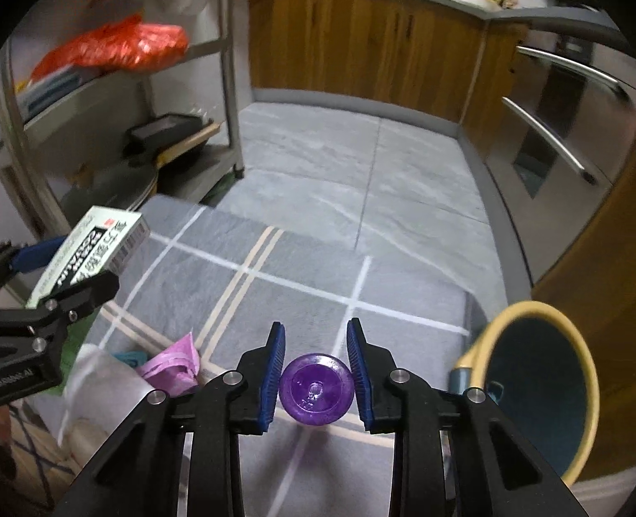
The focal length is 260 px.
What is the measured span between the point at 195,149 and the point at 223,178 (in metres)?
0.154

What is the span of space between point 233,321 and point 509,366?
389 mm

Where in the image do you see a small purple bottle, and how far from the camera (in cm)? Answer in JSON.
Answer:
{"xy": [317, 390], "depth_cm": 9.2}

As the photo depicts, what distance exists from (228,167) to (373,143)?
64.3 centimetres

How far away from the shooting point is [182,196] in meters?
0.562

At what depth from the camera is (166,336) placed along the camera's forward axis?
23.3 centimetres

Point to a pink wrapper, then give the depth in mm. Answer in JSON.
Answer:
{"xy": [175, 365], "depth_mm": 172}

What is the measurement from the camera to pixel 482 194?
83.2 centimetres

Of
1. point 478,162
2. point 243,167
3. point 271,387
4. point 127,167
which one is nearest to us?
point 271,387

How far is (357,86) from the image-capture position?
1146 millimetres

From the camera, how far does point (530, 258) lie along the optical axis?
0.477 meters

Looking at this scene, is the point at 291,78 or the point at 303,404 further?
the point at 291,78

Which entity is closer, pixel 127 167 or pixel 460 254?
pixel 127 167

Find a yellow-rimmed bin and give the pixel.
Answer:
[591, 365]

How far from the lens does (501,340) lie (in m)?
0.237

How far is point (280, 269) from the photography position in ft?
0.972

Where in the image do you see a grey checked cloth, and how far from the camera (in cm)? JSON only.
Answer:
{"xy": [274, 290], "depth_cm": 27.8}

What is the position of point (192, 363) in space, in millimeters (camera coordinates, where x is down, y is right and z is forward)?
(87, -104, 182)

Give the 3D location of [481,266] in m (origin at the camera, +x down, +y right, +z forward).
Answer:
(0.019, 0.462, 0.626)

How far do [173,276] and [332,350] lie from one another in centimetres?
20.7

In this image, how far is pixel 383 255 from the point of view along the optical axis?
24.71 inches
